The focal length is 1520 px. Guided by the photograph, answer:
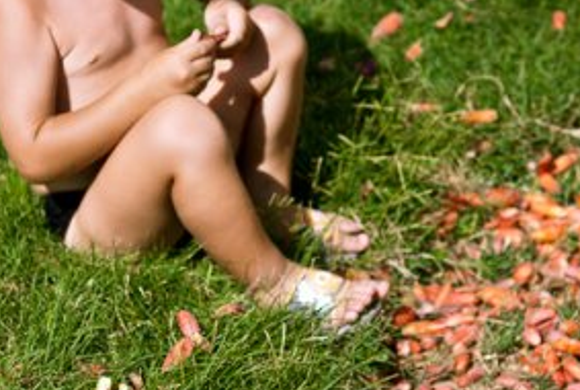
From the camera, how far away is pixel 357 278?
3.36 m

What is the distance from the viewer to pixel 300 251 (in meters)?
3.36

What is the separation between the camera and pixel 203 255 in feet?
10.9

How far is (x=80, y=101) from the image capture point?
10.5 ft

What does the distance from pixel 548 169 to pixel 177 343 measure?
112 centimetres

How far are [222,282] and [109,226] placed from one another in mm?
261

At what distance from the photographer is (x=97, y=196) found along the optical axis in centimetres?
313

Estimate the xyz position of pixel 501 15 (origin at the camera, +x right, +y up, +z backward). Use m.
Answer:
(0.57, 0.48, -4.05)

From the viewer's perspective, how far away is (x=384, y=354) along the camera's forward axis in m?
3.07

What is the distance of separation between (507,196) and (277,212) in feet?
1.89

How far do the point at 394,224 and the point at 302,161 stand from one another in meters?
0.31

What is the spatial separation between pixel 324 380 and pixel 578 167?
3.33 ft

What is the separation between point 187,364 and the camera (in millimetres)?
2948

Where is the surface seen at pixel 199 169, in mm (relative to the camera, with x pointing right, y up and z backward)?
(-178, 51, -3016)

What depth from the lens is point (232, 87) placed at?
3.35 meters

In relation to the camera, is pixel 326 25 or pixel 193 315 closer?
pixel 193 315

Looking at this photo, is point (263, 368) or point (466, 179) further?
point (466, 179)

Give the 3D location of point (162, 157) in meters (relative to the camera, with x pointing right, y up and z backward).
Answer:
(-0.25, 0.08, -3.02)

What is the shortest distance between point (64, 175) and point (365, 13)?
1.29 metres

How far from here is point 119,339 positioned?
3031 millimetres
